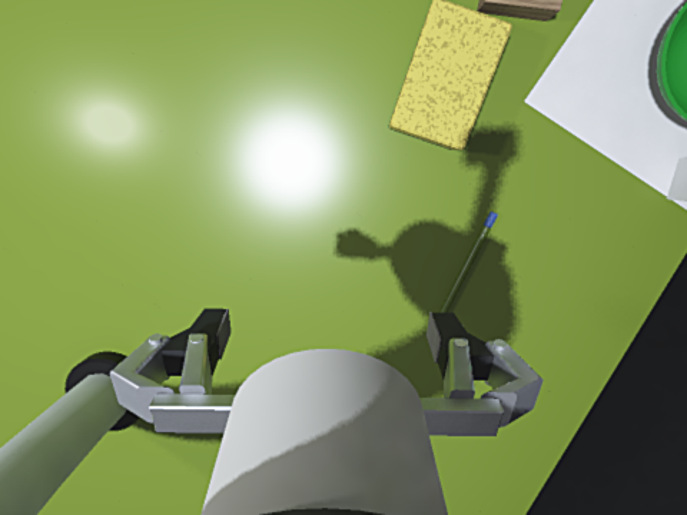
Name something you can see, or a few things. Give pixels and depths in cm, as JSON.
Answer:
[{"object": "sponge", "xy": [448, 75], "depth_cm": 32.9}, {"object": "pen", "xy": [468, 262], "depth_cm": 39.8}]

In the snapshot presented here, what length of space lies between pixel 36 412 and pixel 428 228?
0.50 m

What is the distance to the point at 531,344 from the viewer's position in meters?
0.42

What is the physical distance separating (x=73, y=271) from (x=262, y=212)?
0.22 m

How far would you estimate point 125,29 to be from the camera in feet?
1.22

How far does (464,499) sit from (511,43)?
0.48 meters

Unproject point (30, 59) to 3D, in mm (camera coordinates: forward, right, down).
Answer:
(381, -296, -187)

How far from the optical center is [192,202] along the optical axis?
405 mm

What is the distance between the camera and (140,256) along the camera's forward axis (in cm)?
42.2

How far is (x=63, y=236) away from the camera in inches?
16.57

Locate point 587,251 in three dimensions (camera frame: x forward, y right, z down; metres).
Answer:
(0.397, 0.235, -0.006)

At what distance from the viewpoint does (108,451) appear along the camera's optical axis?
18.98 inches

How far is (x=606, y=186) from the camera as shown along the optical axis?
0.38m

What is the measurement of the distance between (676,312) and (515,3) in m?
0.67

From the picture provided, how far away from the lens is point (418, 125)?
1.114 ft
